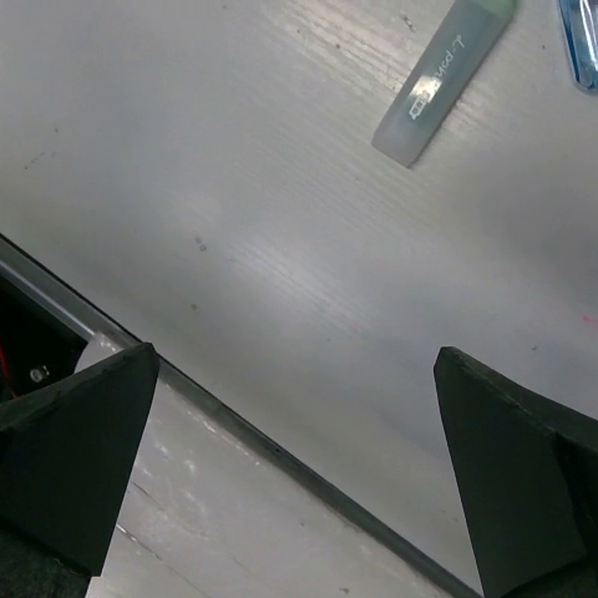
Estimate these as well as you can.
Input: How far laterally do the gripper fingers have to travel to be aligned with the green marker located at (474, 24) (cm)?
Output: Right by 7.5 centimeters.
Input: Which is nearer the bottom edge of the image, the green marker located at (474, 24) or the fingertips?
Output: The fingertips.
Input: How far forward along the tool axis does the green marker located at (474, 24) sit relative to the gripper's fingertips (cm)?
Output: ~14.3 centimeters.
